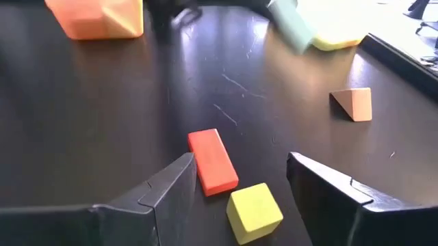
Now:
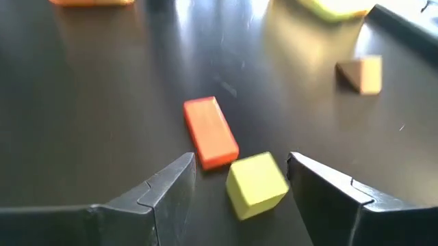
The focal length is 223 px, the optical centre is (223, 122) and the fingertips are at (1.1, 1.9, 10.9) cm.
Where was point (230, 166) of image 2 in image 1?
[230, 195]
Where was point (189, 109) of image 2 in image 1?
[192, 139]
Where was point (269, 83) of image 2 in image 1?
[268, 112]
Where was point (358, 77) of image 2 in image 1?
[351, 105]
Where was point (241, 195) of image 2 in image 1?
[240, 222]
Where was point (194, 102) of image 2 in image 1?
[198, 133]
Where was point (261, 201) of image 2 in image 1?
[258, 227]
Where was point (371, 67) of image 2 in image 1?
[362, 96]
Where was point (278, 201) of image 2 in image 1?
[274, 227]
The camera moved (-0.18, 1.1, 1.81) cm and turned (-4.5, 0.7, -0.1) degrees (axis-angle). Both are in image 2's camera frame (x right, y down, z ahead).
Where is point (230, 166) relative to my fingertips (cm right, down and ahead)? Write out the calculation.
Match in image 1: (230, 195)
Lens distortion: small
With the camera's turn undone = (230, 195) rotated by (4.5, -0.7, 0.1) degrees = (227, 176)
Shift in y = 176 - 166 = 10 px
Pixels from centre = 176 - 122 = 54 px
Depth = (focal length * move down - pixels from centre * move ahead) / shift = (223 * 1.1 - 54 * 1.81) / 10 = (245.3 - 97.74) / 10 = 147.56 / 10 = 14.8 cm
Right of the camera = (x - centre x) * depth / focal length = (230 - 223) * 14.8 / 223 = 0.5 cm
Down from the camera = (y - centre y) * depth / focal length = (166 - 122) * 14.8 / 223 = 2.9 cm
From the fingertips = (right, down, depth) - fingertips = (0.5, 2.9, 14.8) - (1.1, 1.9, 10.9) = (-0.6, 1.0, 3.9) cm
Between the fingers? no
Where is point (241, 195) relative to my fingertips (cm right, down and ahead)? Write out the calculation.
Match in image 1: (240, 222)
Lens distortion: small
With the camera's turn undone = (240, 222) rotated by (4.5, -0.7, 0.1) degrees = (237, 202)
Shift in y = 202 - 195 = 7 px, too small to triangulate
Estimated depth ≈ 14.0 cm
Right of the camera = (x - centre x) * depth / focal length = (241 - 223) * 14.0 / 223 = 1.1 cm
Down from the camera = (y - centre y) * depth / focal length = (195 - 122) * 14.0 / 223 = 4.6 cm
From the fingertips = (right, down, depth) - fingertips = (1.1, 4.6, 14.0) - (1.1, 1.9, 10.9) = (0.0, 2.7, 3.1) cm
Between the fingers? no
